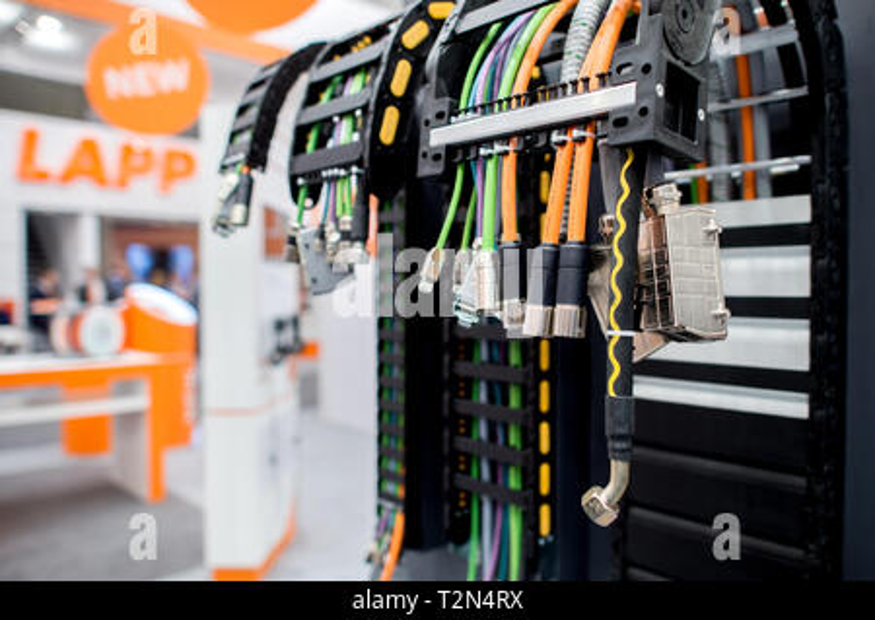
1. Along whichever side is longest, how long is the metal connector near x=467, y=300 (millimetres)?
About 66mm, I think.
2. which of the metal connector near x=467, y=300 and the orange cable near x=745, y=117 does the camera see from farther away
That would be the orange cable.
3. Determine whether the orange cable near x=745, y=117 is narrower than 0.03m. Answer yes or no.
yes
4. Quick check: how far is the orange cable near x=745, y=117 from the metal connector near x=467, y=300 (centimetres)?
roughly 53.7cm
